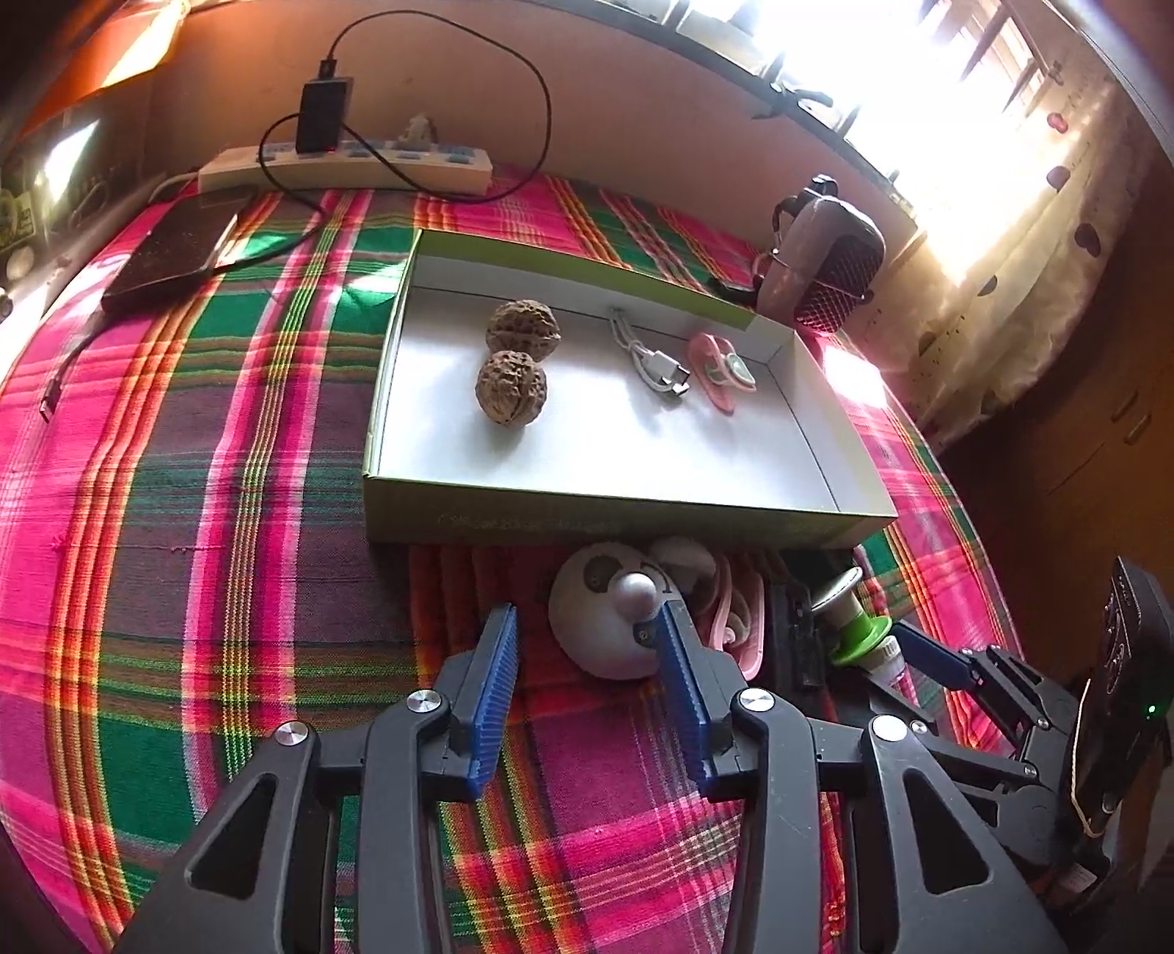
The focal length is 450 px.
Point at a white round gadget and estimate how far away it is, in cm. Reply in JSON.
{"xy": [609, 588], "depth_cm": 13.2}
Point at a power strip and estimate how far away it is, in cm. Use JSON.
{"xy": [462, 170], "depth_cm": 28.0}
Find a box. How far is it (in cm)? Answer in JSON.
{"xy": [613, 459], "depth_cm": 18.7}
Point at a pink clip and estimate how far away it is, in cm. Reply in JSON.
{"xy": [715, 362], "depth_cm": 23.3}
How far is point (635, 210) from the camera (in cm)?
41.7
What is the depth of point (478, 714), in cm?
7.6
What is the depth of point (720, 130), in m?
0.379
